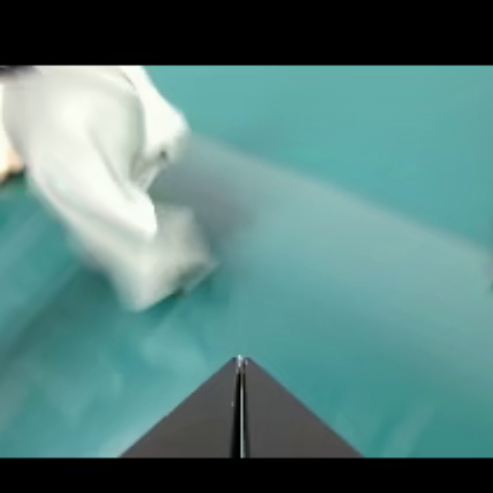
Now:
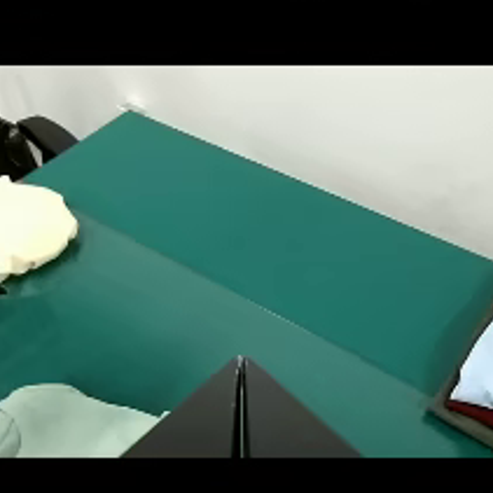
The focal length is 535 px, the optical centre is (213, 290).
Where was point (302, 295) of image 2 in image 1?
[332, 162]
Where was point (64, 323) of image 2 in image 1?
[65, 227]
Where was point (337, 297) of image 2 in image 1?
[375, 159]
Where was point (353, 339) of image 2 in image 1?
[396, 206]
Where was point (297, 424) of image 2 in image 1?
on the gripper
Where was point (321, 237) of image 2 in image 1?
[351, 90]
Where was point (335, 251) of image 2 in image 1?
[369, 104]
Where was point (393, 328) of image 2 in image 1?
[445, 187]
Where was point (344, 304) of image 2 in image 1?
[383, 167]
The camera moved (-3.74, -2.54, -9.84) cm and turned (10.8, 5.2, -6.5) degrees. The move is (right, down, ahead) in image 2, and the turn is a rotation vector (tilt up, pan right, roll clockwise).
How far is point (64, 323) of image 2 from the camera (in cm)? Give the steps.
Match in image 1: (65, 227)
Lens distortion: small
Corrected for the turn = (65, 227) rotated by (-10.8, -5.2, 6.5) degrees = (15, 308)
Parallax in x = 15 - 64 = -49 px
Pixels from centre = 15 - 213 = -198 px
Depth = (focal length × move right - pixels from centre × move ahead) / parallax = (535 × (-3.74) - (-198) × (-9.84)) / (-49) = (-2000.9 - 1948.32) / (-49) = -3949.22 / (-49) = 80.6 cm
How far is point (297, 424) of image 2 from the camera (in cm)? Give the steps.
Match in image 1: it moves with the camera, so can't triangulate
Depth by eye ≈ 11.7 cm
